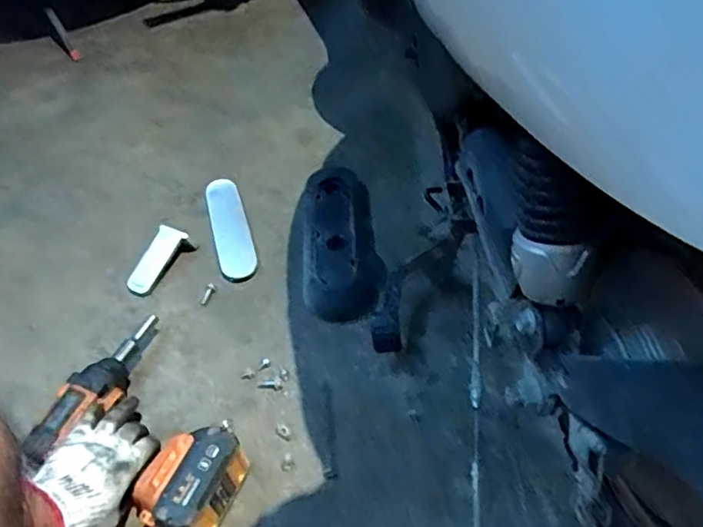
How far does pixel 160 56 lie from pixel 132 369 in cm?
91.2

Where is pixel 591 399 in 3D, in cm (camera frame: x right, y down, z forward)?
(15.7, 8.9, 36.8)

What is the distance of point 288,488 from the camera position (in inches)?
24.91

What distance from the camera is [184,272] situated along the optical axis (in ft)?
2.78

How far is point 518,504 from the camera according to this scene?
608 mm

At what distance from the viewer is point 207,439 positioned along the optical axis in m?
0.59

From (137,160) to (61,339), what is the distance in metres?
0.38

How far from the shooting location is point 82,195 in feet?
3.23

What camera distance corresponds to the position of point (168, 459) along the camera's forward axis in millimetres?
581

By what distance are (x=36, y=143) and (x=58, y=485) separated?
31.08 inches

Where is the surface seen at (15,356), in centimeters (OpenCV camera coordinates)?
(-46.6, 13.0, 78.2)

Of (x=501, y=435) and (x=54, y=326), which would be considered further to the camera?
(x=54, y=326)

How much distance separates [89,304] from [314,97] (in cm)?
60.8

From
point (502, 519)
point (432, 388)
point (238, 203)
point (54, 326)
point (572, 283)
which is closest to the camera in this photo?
point (572, 283)

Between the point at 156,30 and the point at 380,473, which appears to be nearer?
the point at 380,473

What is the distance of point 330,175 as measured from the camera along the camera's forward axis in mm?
958

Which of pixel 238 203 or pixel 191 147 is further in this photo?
pixel 191 147

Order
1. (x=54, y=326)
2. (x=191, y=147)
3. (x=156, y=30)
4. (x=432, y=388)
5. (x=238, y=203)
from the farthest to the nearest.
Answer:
(x=156, y=30) > (x=191, y=147) > (x=238, y=203) > (x=54, y=326) > (x=432, y=388)

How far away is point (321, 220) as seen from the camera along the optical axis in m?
0.88

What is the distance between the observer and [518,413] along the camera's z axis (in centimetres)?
65.5

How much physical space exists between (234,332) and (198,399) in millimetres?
107

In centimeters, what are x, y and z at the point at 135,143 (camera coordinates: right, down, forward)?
(-40.4, -22.5, 105.5)

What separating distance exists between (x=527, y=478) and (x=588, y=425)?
11.03 inches
